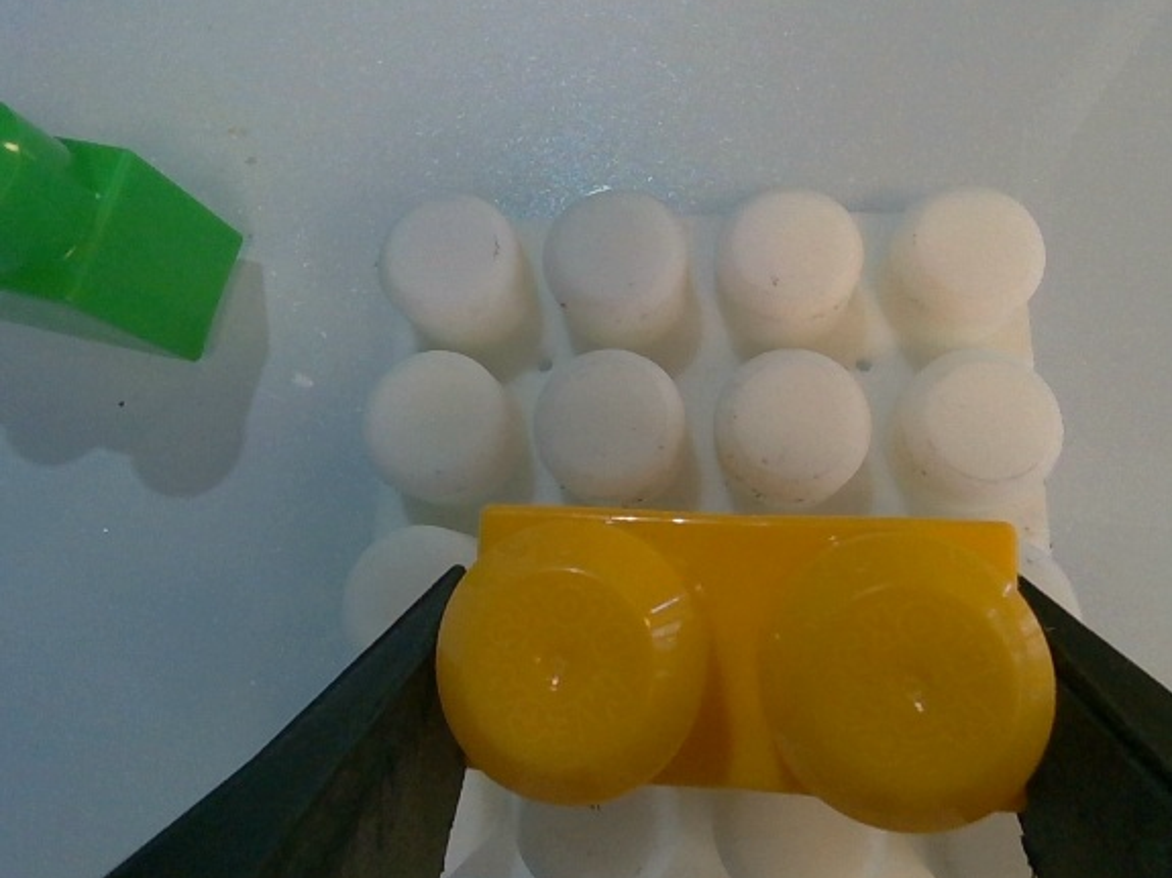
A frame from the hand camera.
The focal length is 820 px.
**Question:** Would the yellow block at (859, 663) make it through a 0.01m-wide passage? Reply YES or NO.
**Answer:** NO.

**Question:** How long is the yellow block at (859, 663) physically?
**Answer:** 5.6cm.

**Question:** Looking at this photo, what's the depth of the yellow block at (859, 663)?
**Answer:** 7.1cm.

